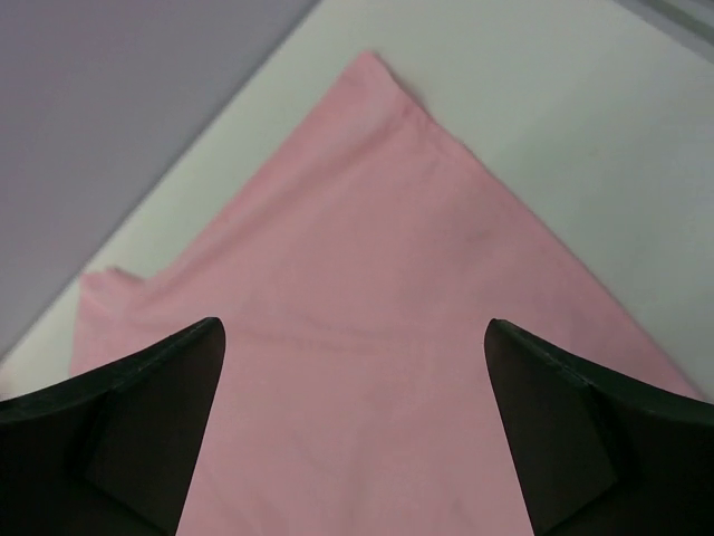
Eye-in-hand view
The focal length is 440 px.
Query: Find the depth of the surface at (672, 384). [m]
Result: 0.254 metres.
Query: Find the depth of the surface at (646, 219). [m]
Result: 0.276 metres.
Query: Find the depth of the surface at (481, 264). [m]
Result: 0.326 metres.
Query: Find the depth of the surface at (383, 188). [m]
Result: 0.384 metres.
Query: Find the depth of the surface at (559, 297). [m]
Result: 0.295 metres.
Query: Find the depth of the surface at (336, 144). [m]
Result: 0.421 metres.
